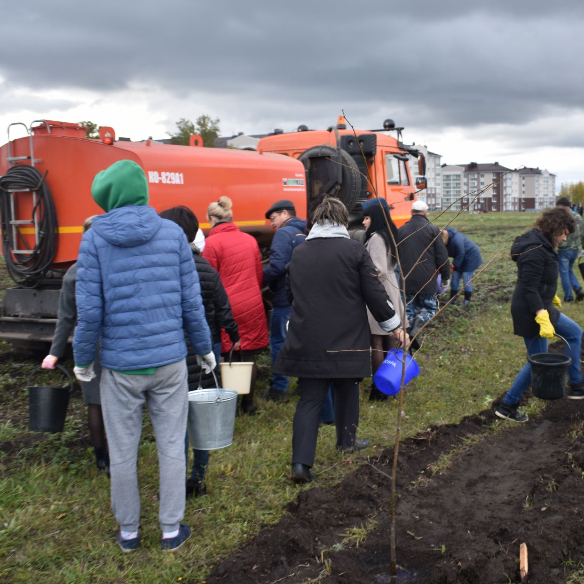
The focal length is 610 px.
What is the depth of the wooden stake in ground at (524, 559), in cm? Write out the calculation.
Edge pixels: (523, 542), (524, 581)
True size ~ 20.1 cm
Size in the image = sqrt((524 - 523)**2 + (581 - 542)**2) = 39 px
Depth = focal length * true size / size in the image = 610 * 20.1 / 39 = 314.4 cm
